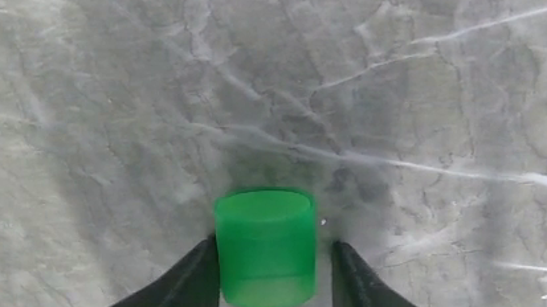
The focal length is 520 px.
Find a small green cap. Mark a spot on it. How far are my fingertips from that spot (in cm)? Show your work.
Where the fingertips would meet: at (276, 251), depth ≈ 14.9 cm
Small green cap: at (264, 249), depth ≈ 13.4 cm
Forward = object depth − fingertip depth = 13.4 − 14.9 = -1.5 cm
Right of the fingertips ≈ -0.3 cm
Down from the fingertips ≈ -0.2 cm
Total distance = √(forward² + right² + down²) = √((-1.5)² + (-0.3)² + (-0.2)²) = 1.5 cm
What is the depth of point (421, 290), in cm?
16.0
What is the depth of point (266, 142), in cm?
13.1
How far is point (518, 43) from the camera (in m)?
0.116
